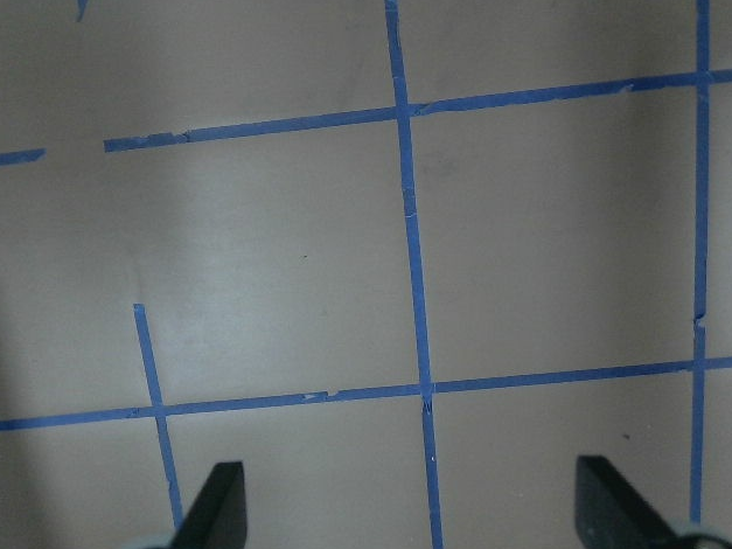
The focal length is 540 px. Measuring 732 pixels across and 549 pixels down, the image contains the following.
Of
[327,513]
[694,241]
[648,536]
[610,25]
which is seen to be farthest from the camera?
[327,513]

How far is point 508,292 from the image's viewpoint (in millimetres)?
466

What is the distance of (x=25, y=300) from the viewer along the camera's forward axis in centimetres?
48.3

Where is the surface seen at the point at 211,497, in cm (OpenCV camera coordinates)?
(-3.5, 5.1, 12.5)

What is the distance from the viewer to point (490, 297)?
0.467 metres

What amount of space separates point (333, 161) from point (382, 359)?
17.6 centimetres

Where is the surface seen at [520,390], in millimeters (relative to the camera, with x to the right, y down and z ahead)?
(137, 103, 483)

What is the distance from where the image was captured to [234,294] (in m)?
0.476

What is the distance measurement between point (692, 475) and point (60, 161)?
2.044 feet

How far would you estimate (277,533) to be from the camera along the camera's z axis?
51.9 cm

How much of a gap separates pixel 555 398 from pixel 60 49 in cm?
51.3

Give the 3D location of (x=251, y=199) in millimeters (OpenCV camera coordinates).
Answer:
(-97, -64, 459)

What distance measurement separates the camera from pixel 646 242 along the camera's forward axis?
0.453m

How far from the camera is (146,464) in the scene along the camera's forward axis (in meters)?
0.510

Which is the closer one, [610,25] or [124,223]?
[610,25]

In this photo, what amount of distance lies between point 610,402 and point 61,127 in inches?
20.78

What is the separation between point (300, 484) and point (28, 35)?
45.1cm

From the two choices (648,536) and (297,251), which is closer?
(648,536)

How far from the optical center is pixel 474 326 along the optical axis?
47.3 cm

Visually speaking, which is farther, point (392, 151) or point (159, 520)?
point (159, 520)

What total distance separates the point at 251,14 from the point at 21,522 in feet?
1.709

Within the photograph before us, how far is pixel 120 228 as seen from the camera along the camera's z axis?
46.8 cm

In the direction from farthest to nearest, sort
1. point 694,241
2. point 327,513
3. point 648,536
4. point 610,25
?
point 327,513 > point 694,241 > point 610,25 > point 648,536
